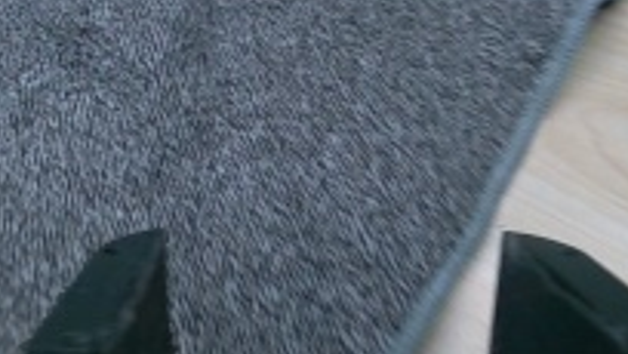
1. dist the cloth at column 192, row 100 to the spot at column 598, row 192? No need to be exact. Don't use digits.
thirteen centimetres
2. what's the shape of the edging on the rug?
a long, narrow strip
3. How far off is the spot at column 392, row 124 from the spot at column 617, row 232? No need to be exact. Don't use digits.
seven centimetres
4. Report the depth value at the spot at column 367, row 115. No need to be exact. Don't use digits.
twenty-two centimetres
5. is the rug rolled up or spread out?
it's spread out on the floor.
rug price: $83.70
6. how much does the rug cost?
the rug costs $83.70.
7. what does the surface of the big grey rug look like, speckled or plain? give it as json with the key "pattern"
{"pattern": "speckled"}
